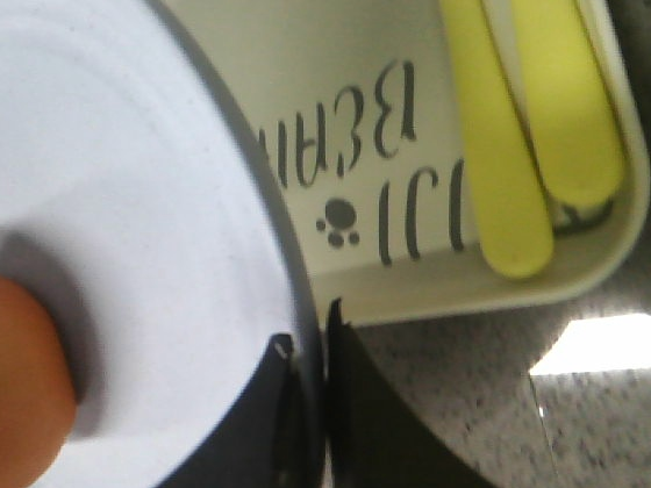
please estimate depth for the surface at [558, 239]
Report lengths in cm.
17
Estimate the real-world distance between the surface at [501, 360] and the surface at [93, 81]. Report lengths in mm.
154
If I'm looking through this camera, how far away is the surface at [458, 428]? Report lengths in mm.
209
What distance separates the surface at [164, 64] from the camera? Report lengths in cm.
15
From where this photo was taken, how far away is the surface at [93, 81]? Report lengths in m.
0.16
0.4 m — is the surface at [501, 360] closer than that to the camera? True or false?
True
